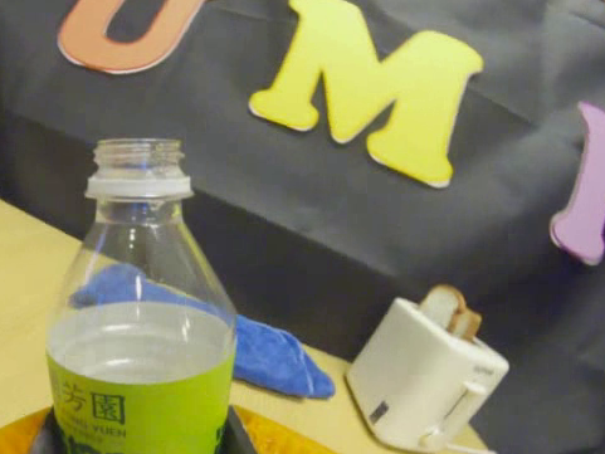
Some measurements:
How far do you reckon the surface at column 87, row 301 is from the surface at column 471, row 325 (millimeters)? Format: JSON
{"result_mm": 517}

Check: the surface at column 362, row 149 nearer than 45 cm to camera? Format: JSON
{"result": false}

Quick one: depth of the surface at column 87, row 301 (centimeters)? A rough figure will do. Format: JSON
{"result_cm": 10}

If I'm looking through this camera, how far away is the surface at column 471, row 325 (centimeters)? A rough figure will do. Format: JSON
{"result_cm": 50}

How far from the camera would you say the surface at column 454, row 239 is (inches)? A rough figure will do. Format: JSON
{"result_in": 26}

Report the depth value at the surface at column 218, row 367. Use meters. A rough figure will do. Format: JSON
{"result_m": 0.11}

